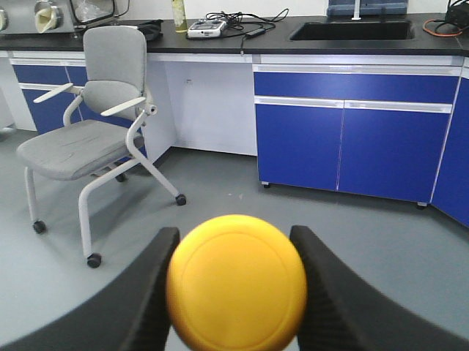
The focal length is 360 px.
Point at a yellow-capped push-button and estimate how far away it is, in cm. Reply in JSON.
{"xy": [236, 281], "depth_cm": 9.0}
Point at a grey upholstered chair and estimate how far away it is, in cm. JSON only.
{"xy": [80, 139], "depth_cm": 166.0}
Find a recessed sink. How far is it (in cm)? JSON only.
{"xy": [352, 29], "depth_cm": 178.7}
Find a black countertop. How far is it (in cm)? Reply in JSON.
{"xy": [220, 40], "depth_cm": 168.2}
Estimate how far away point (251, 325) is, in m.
0.087
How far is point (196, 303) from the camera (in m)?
0.089
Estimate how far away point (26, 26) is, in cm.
208.0
